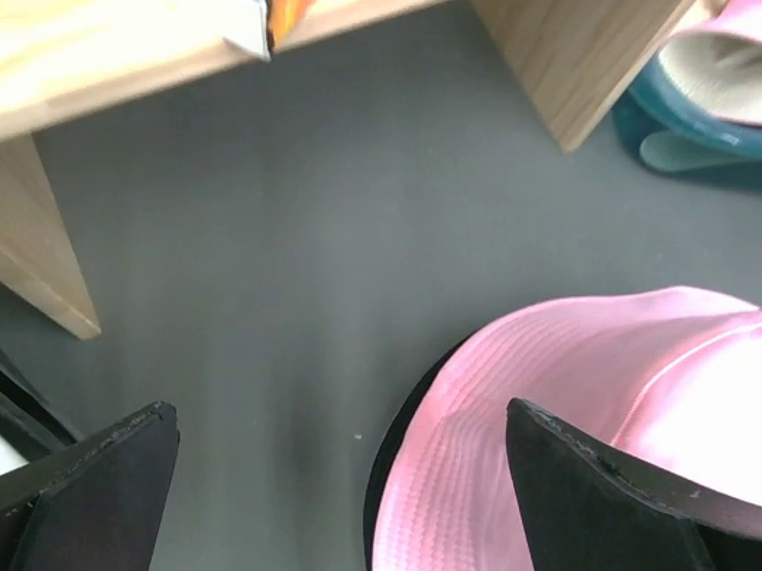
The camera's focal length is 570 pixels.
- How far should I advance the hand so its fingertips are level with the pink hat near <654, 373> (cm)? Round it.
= 2
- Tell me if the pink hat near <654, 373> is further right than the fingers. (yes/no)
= Yes.
